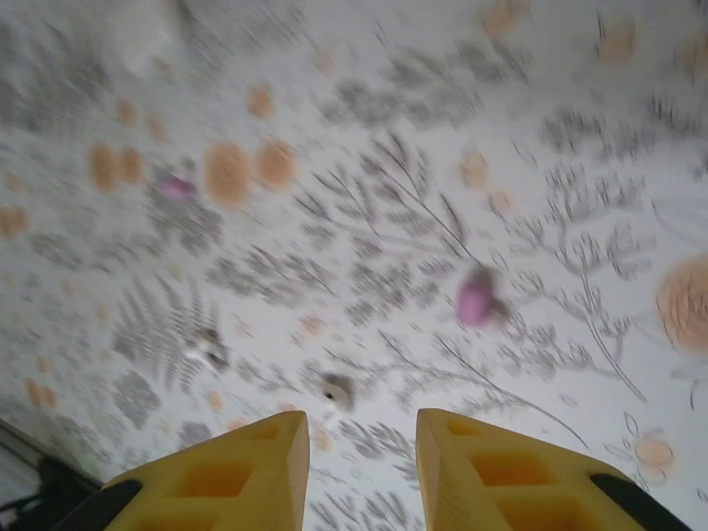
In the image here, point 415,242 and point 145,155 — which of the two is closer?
point 415,242

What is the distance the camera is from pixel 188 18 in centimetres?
27.3

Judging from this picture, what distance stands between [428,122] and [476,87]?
2.6 centimetres

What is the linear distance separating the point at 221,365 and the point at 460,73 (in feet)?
0.810

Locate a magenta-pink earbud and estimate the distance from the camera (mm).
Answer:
(476, 299), 204 mm

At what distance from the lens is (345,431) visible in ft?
0.856

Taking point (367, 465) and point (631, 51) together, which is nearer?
point (631, 51)

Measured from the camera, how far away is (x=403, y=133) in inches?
8.28

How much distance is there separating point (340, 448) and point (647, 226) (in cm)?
20.4

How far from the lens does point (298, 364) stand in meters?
0.273

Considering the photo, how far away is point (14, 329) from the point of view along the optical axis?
0.508 metres

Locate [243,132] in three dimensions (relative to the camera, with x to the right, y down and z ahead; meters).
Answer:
(-0.070, -0.082, 0.265)

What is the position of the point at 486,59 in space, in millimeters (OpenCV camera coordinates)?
(56, -89, 185)

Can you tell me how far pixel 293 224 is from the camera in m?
0.256

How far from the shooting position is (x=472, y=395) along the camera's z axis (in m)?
0.214

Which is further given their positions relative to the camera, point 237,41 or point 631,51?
point 237,41

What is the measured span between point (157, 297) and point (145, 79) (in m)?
0.162

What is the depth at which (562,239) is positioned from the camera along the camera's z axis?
0.181 meters

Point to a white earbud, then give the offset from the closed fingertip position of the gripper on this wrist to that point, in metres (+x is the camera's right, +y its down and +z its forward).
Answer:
[335,389], offset (-0.014, 0.037, 0.158)
